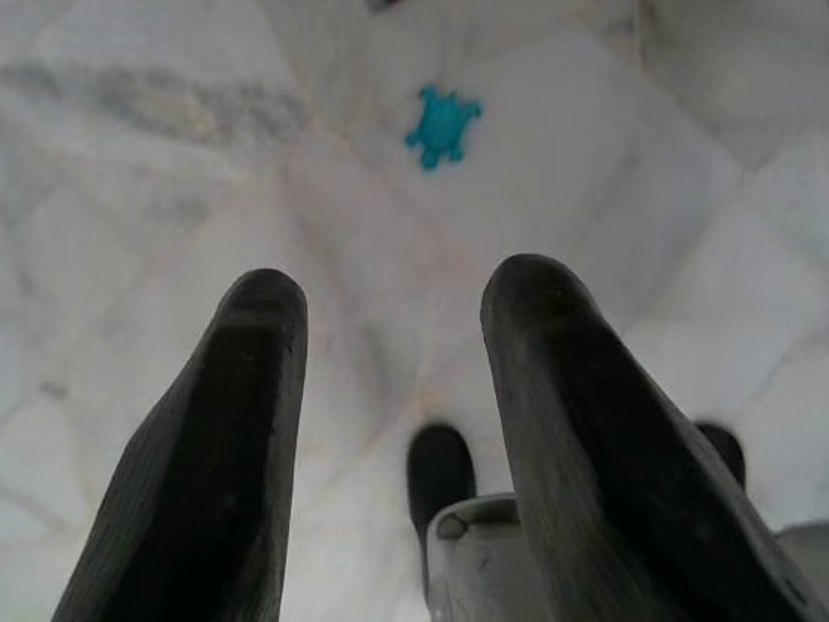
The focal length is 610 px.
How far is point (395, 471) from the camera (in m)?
0.65
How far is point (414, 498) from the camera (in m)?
0.64
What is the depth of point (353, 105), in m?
0.70
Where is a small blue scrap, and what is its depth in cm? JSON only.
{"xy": [444, 128], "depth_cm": 68.3}
